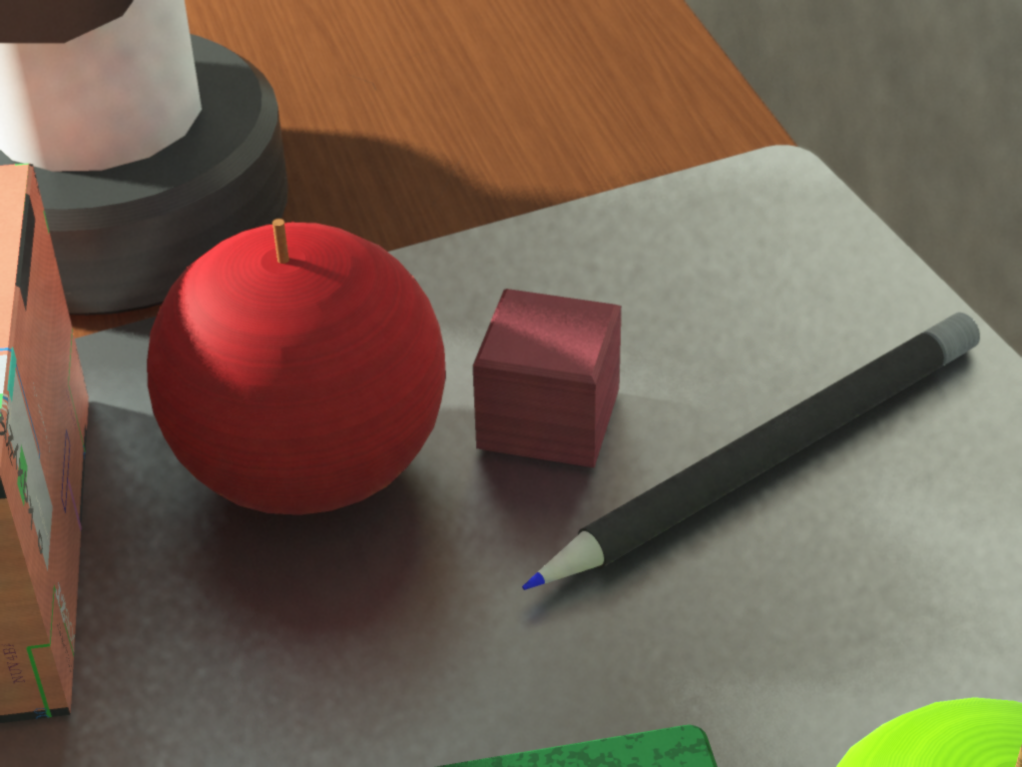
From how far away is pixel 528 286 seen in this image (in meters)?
0.48

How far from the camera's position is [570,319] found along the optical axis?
1.396 feet

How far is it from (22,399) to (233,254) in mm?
60

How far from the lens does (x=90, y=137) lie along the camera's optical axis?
0.46m

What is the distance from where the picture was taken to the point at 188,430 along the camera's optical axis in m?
0.39

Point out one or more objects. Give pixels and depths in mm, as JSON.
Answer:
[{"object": "cube", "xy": [547, 377], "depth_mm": 412}]

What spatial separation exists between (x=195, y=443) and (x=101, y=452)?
57 millimetres

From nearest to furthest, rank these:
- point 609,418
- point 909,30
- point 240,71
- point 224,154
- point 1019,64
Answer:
point 609,418
point 224,154
point 240,71
point 1019,64
point 909,30

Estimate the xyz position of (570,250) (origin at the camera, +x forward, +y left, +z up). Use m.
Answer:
(0.494, -0.016, 0.037)

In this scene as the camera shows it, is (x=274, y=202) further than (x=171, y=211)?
Yes

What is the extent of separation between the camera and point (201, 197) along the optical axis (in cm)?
46.5

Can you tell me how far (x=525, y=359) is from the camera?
0.41m

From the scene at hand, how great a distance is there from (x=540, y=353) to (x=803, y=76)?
2.593 feet

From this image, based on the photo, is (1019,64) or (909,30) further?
(909,30)

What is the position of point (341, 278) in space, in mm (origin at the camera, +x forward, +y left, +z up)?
(388, 37, 23)

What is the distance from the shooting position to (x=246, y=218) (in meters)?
0.48

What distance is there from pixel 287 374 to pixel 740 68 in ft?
3.08

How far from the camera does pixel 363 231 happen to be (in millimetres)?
505
